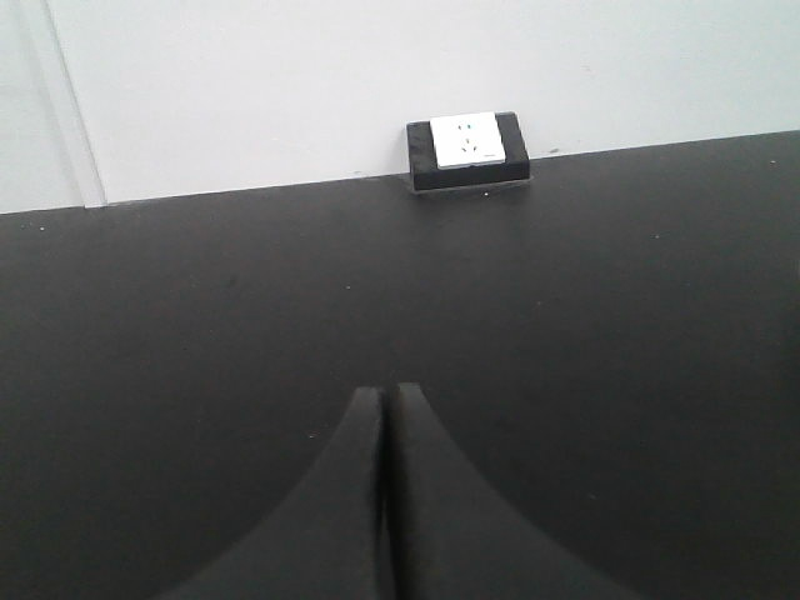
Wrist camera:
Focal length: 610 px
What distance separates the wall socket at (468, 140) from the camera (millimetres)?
It's roughly 801 millimetres from the lens.
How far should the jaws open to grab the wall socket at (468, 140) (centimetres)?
Around 8.8 centimetres, I'd say.
